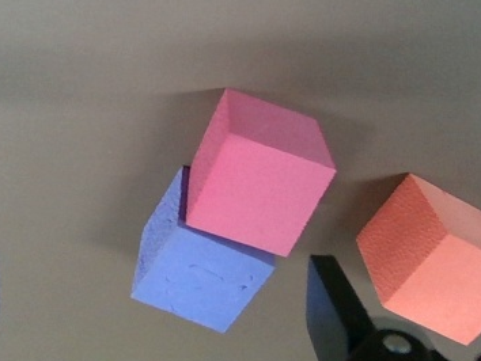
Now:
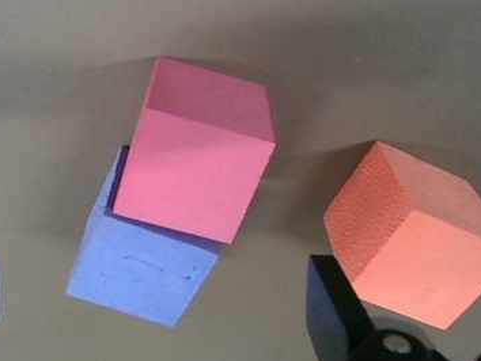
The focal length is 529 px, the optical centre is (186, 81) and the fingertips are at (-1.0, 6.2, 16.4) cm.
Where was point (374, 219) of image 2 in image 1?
[410, 241]
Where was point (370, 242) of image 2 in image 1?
[406, 262]
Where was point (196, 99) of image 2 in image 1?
[265, 127]
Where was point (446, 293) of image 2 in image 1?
[470, 312]
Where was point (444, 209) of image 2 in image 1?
[472, 236]
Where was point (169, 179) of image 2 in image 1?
[238, 197]
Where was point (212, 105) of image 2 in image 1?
[279, 133]
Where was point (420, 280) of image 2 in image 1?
[448, 298]
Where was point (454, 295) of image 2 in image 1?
[477, 313]
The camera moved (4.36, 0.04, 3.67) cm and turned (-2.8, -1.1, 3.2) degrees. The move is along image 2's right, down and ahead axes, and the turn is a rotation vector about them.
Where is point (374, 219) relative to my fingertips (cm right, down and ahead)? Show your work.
Match in image 1: (410, 241)
Lens distortion: small
With the camera's turn undone = (410, 241) rotated by (2.8, 1.1, -3.2) degrees = (427, 202)
Disparity in x = 427 − 374 = 53 px
Pixels from centre = 427 − 186 = 241 px
Depth = (focal length × move right − pixels from centre × move ahead) ÷ disparity = (529 × 4.36 − 241 × 3.67) ÷ 53 = (2306.44 − 884.47) ÷ 53 = 1421.97 ÷ 53 = 26.8 cm
Right of the camera = (x − centre x) × depth ÷ focal length = (374 − 186) × 26.8 ÷ 529 = 9.5 cm
Down from the camera = (y − centre y) × depth ÷ focal length = (219 − 81) × 26.8 ÷ 529 = 7.0 cm
From the fingertips = (right, down, depth) − fingertips = (9.5, 7.0, 26.8) − (-1.0, 6.2, 16.4) = (10.5, 0.8, 10.4) cm
Between the fingers? no
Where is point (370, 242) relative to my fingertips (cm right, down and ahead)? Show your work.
Match in image 1: (406, 262)
Lens distortion: small
With the camera's turn undone = (406, 262) rotated by (2.8, 1.1, -3.2) degrees = (424, 222)
Disparity in x = 424 − 370 = 54 px
Pixels from centre = 424 − 186 = 238 px
Depth = (focal length × move right − pixels from centre × move ahead) ÷ disparity = (529 × 4.36 − 238 × 3.67) ÷ 54 = (2306.44 − 873.46) ÷ 54 = 1432.98 ÷ 54 = 26.5 cm
Right of the camera = (x − centre x) × depth ÷ focal length = (370 − 186) × 26.5 ÷ 529 = 9.2 cm
Down from the camera = (y − centre y) × depth ÷ focal length = (242 − 81) × 26.5 ÷ 529 = 8.1 cm
From the fingertips = (right, down, depth) − fingertips = (9.2, 8.1, 26.5) − (-1.0, 6.2, 16.4) = (10.2, 1.9, 10.1) cm
Between the fingers? no
